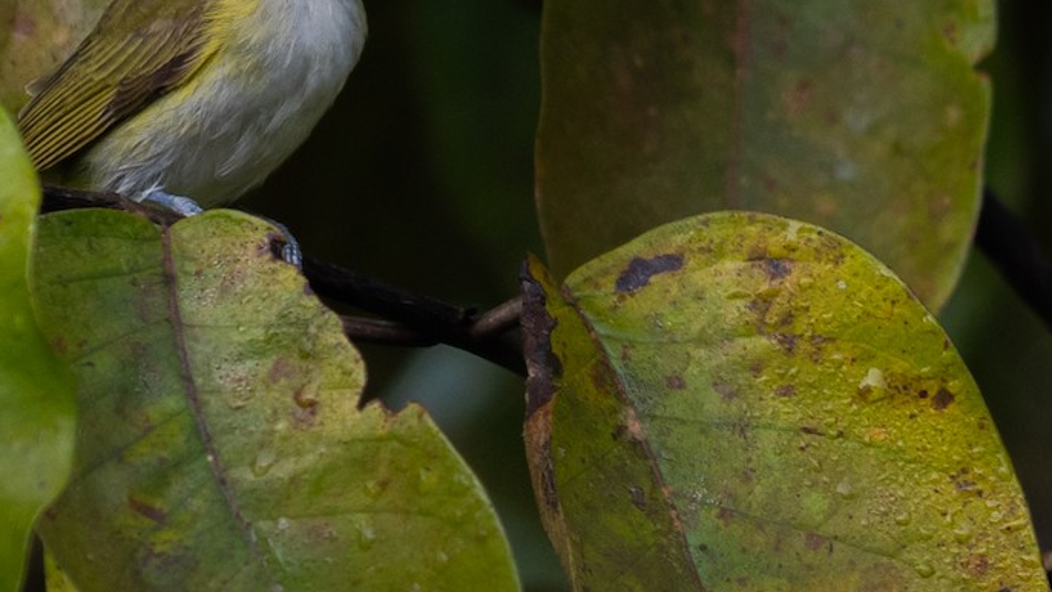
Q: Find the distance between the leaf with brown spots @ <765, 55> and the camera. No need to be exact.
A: It's roughly 23 in from the lens.
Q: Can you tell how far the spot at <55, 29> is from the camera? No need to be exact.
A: Roughly 19 in.
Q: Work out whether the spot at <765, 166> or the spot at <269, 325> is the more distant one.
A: The spot at <765, 166>, by depth.
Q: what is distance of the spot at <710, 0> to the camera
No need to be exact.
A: Roughly 23 in.
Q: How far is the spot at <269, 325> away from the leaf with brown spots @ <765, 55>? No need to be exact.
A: Best guess: 6 in.
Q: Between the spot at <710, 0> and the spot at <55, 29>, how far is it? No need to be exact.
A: My estimate is 6 in.
